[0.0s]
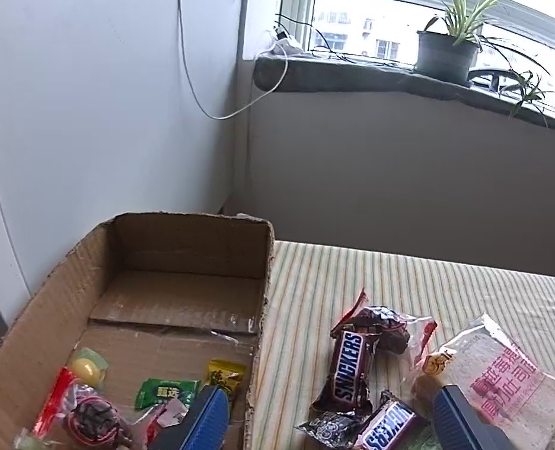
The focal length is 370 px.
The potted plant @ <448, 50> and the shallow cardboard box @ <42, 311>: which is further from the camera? the potted plant
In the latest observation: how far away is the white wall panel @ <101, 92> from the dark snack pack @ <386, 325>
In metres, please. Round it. 0.34 m
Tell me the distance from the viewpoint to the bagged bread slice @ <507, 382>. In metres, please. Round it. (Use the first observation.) 0.19 m
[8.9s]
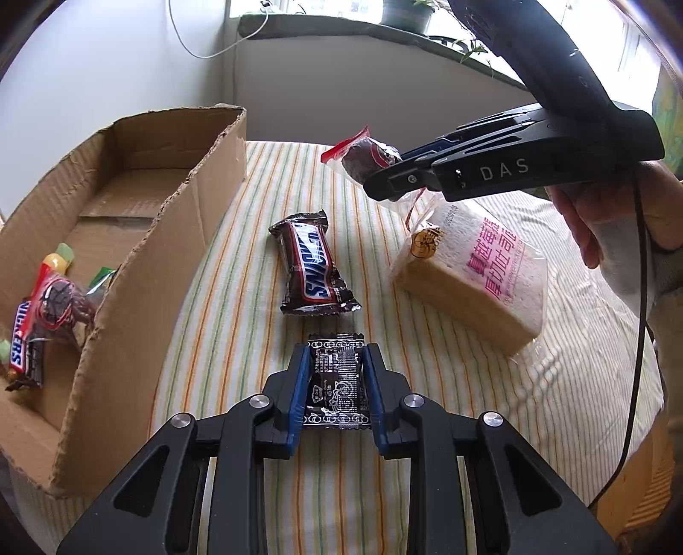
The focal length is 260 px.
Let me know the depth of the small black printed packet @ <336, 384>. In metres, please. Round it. 0.11 m
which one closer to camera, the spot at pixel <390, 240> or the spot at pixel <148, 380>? the spot at pixel <148, 380>
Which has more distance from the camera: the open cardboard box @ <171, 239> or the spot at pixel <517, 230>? the spot at pixel <517, 230>
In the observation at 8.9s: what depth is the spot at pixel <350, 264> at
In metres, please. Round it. 0.16 m
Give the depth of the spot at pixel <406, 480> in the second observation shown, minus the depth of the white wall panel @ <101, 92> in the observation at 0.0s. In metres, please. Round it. -0.23 m
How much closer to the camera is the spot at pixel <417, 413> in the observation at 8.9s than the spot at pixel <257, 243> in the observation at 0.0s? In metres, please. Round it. 0.25 m
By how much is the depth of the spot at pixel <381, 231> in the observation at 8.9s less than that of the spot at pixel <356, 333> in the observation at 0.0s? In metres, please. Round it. 0.07 m
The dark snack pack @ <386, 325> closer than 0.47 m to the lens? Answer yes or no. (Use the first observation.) yes
